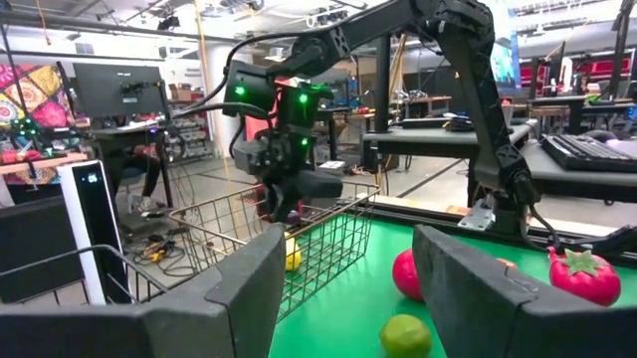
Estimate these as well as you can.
- How far in front of the end effector tip, along its axis, is the red fruit at (403, 271)? Give it in cm.
- 26.0 cm
- In the robot's wrist image, does the tool tip move up or down to aim at the green fruit at (405, 334)?
- down
- How far to the side of the end effector does the green fruit at (405, 334) lie? Give it in cm.
- 7.5 cm right
- how far do the fingers have to go forward to get to the green fruit at (405, 334)
Give it in cm.
- 15.8 cm
- Looking at this wrist-camera photo, should the end effector go up or down to be pointed right at the red fruit at (403, 271)?
- down
